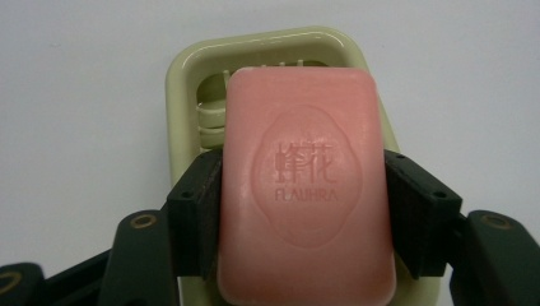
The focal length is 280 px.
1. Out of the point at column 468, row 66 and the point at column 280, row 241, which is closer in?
point at column 280, row 241
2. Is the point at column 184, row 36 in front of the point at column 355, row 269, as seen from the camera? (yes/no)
No.
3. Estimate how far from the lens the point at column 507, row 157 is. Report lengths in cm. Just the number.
13.7
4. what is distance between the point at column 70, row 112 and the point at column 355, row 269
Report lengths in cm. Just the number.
15.0
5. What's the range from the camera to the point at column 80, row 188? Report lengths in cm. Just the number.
12.7
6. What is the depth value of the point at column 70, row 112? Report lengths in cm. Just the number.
14.0
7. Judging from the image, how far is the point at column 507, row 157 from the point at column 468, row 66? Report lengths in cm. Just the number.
5.4
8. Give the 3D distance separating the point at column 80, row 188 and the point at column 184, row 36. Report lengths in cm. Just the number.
9.6
